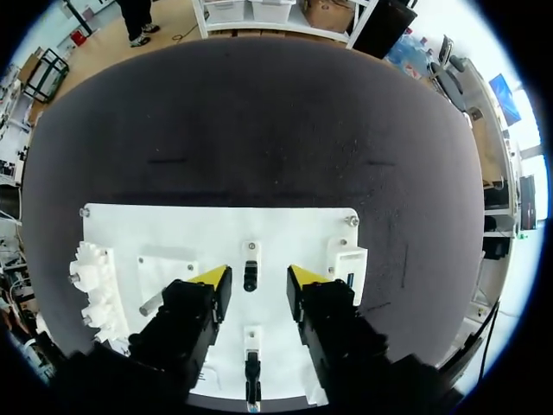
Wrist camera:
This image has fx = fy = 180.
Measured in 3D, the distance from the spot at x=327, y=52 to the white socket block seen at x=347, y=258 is 245 mm.
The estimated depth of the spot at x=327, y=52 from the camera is 171 mm.
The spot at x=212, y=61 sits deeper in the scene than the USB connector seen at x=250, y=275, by 50 mm.
